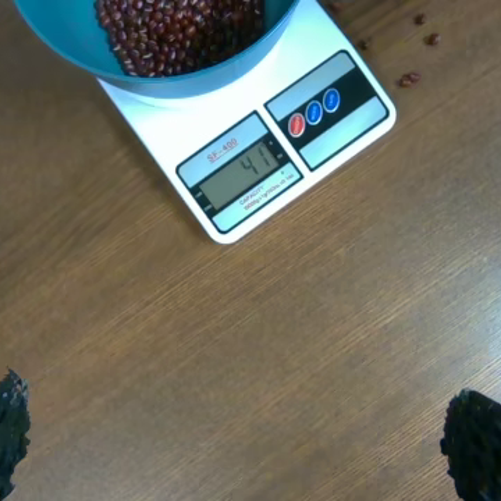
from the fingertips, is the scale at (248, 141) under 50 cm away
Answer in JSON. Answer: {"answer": true}
